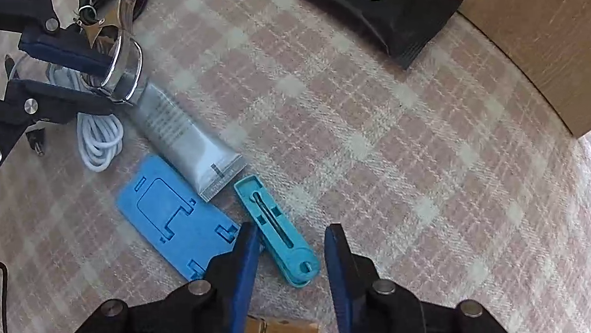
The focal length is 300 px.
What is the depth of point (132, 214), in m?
0.131
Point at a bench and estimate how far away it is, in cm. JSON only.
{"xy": [411, 141], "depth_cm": 13.8}
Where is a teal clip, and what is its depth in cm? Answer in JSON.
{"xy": [278, 233], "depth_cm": 12.3}
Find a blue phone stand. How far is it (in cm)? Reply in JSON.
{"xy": [175, 214], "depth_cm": 13.1}
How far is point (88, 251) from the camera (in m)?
0.130
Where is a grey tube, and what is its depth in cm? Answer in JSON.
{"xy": [182, 134], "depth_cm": 13.7}
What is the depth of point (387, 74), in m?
0.147
